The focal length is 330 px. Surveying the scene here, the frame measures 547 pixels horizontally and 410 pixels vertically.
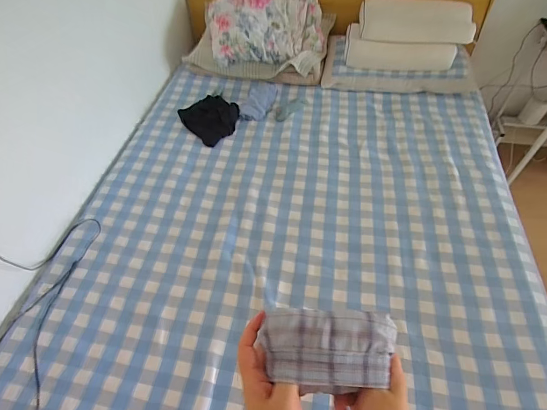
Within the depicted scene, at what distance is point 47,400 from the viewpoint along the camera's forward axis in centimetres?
77.7

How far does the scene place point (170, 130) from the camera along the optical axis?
1433 millimetres

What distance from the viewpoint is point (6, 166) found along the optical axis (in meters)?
1.156

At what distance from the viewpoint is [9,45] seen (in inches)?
45.04

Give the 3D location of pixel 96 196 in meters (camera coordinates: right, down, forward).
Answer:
(-0.637, -0.025, 1.204)

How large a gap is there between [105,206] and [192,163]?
1.143 ft

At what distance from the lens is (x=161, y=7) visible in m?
1.693

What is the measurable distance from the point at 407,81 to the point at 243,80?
77.8 centimetres

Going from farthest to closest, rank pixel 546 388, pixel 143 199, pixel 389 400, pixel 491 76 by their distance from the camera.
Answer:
pixel 491 76, pixel 143 199, pixel 546 388, pixel 389 400

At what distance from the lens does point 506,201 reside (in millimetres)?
1138

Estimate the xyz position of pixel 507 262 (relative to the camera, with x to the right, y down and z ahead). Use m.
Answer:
(0.705, 0.176, 0.978)

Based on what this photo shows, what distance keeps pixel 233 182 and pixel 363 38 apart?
0.909 m

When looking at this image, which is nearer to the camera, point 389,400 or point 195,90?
point 389,400

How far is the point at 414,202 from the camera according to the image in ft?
3.761

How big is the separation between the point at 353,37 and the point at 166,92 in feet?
2.987

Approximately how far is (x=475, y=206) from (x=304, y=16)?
116.8cm

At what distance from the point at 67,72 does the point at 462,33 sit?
164.4 centimetres

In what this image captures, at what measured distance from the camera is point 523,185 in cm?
204.5

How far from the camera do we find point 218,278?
971 millimetres

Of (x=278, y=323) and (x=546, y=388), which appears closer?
(x=278, y=323)

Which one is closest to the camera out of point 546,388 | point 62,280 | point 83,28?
point 546,388

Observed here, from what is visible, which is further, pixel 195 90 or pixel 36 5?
pixel 195 90

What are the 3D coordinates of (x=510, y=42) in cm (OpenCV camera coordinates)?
(119.3, -81.0, 171.7)
